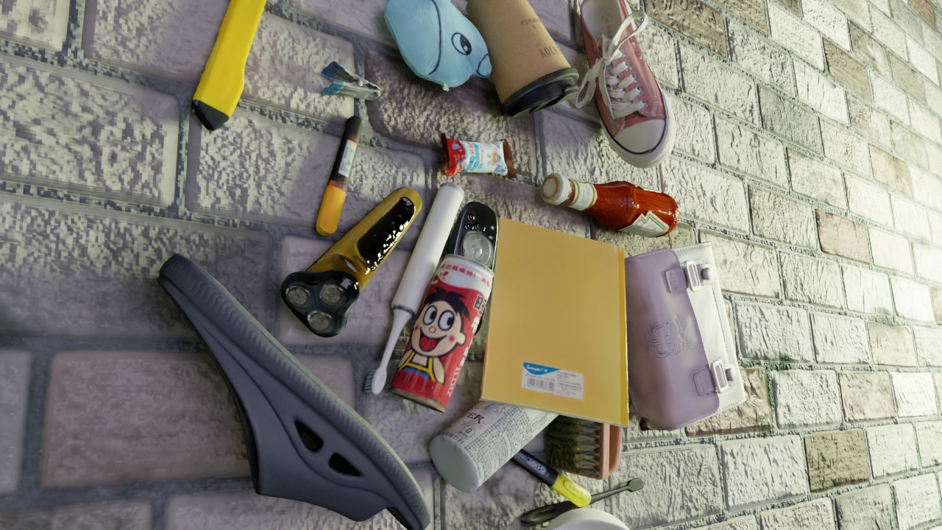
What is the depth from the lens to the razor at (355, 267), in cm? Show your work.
Edge pixels: (404, 187), (309, 331)
True size across the view ≈ 14.8 cm
Size in the image = sqrt((404 - 309)^2 + (331 - 187)^2) = 173 px
Focal length ≈ 680 px
Depth = focal length * true size / size in the image = 680 * 14.8 / 173 = 58.2 cm
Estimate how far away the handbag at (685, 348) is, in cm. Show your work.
Edge pixels: (655, 249), (693, 422)
True size across the view ≈ 20.5 cm
Size in the image = sqrt((693 - 655)^2 + (422 - 249)^2) = 177 px
Depth = focal length * true size / size in the image = 680 * 20.5 / 177 = 78.8 cm
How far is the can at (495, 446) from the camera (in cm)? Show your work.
Edge pixels: (455, 488), (542, 410)
True size across the view ≈ 11.0 cm
Size in the image = sqrt((542 - 455)^2 + (488 - 410)^2) = 117 px
Depth = focal length * true size / size in the image = 680 * 11.0 / 117 = 63.9 cm
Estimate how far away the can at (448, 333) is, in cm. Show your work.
Edge pixels: (472, 260), (415, 402)
True size across the view ≈ 13.6 cm
Size in the image = sqrt((472 - 415)^2 + (402 - 260)^2) = 153 px
Depth = focal length * true size / size in the image = 680 * 13.6 / 153 = 60.4 cm
